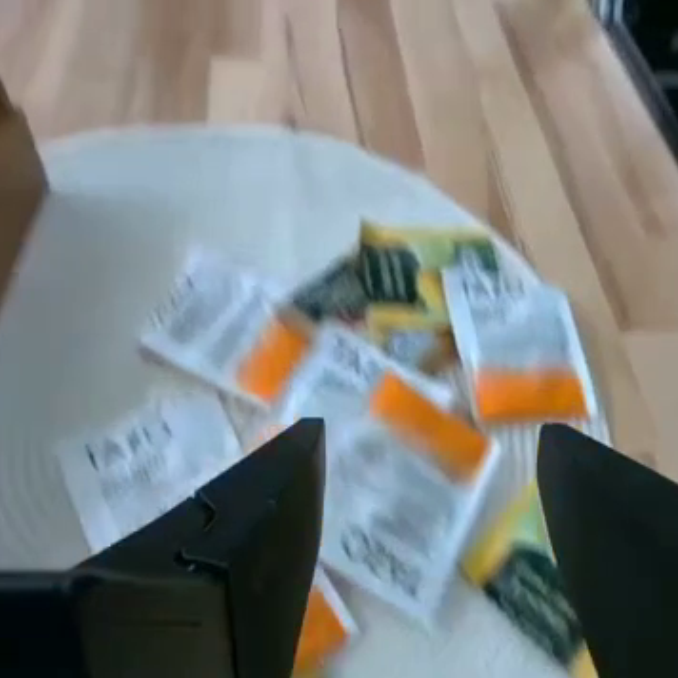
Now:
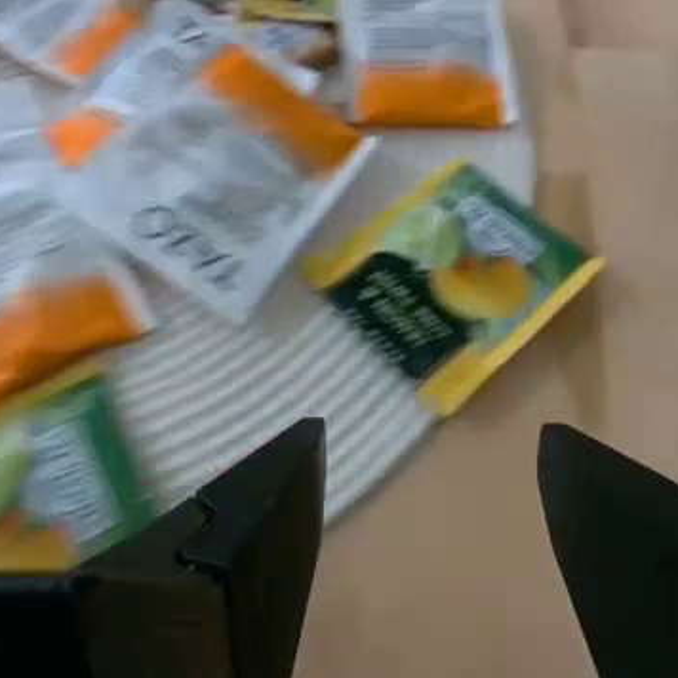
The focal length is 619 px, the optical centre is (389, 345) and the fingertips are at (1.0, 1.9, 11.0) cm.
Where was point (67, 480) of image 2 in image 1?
out of view
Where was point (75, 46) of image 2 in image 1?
[254, 370]
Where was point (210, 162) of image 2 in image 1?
[386, 482]
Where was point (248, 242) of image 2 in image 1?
[423, 552]
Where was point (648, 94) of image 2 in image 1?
out of view
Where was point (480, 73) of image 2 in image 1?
[564, 369]
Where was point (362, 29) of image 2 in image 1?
[473, 340]
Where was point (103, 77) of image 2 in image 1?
[286, 403]
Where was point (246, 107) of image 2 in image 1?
[405, 429]
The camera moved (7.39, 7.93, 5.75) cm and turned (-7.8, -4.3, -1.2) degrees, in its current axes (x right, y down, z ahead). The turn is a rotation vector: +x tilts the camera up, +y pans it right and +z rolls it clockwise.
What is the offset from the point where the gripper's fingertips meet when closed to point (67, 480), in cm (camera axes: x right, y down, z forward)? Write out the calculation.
In image 1: out of view, so can't triangulate
Depth by eye: about 15.9 cm
Right of the camera = (x - centre x) * depth / focal length = (67 - 389) * 15.9 / 619 = -8.3 cm
Down from the camera = (y - centre y) * depth / focal length = (480 - 345) * 15.9 / 619 = 3.5 cm
Offset = (right, down, depth) - fingertips = (-8.3, 3.5, 15.9) - (1.0, 1.9, 11.0) = (-9.3, 1.6, 4.9) cm
Between the fingers? no
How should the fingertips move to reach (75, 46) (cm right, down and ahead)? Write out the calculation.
In image 1: (254, 370)
Lens distortion: small
With the camera's turn undone = (254, 370) rotated by (7.8, 4.3, 1.2) degrees = (302, 283)
Disparity in y = 283 - 46 = 237 px
Pixels from centre = 283 - 345 = -62 px
Depth = (focal length * move down - pixels from centre * move ahead) / disparity = (619 * 7.93 - (-62) * 5.75) / 237 = (4908.67 - (-356.5)) / 237 = 5265.17 / 237 = 22.2 cm
Right of the camera: about -11.4 cm
Down from the camera: about -10.9 cm
Offset = (right, down, depth) - fingertips = (-11.4, -10.9, 22.2) - (1.0, 1.9, 11.0) = (-12.4, -12.8, 11.2) cm
Between the fingers? no
